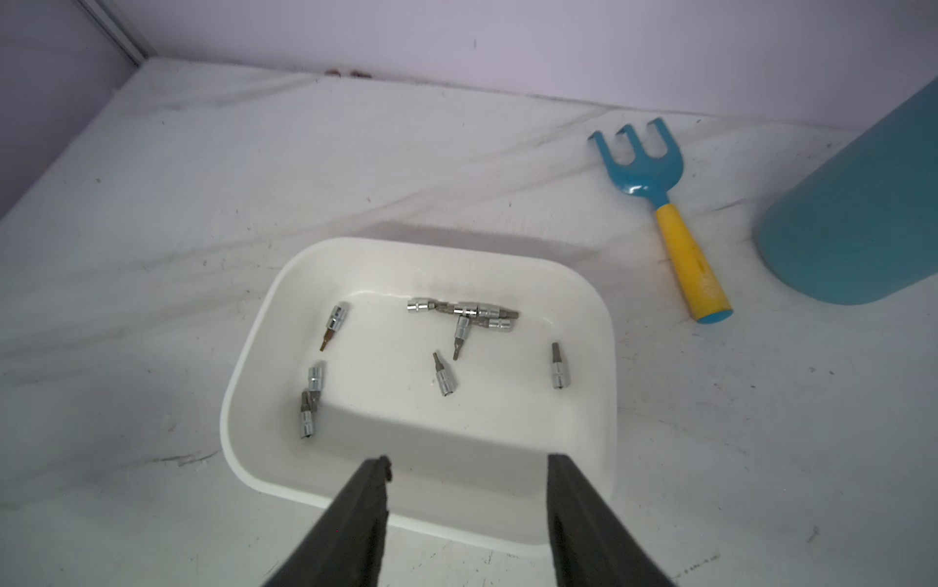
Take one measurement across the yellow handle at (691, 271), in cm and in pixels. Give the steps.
True size ≈ 10.2 cm
Edges: (659, 207), (716, 321)
Size in pixels = √((716 - 659)² + (321 - 207)²) = 127 px
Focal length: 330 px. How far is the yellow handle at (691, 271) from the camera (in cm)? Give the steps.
Distance from the camera = focal length · true size / size in pixels = 330 · 10.2 / 127 = 26.5 cm
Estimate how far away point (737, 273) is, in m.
0.288
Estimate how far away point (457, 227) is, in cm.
33.2
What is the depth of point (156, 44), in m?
0.501
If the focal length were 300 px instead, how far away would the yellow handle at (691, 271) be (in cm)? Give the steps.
Distance from the camera = focal length · true size / size in pixels = 300 · 10.2 / 127 = 24.1 cm
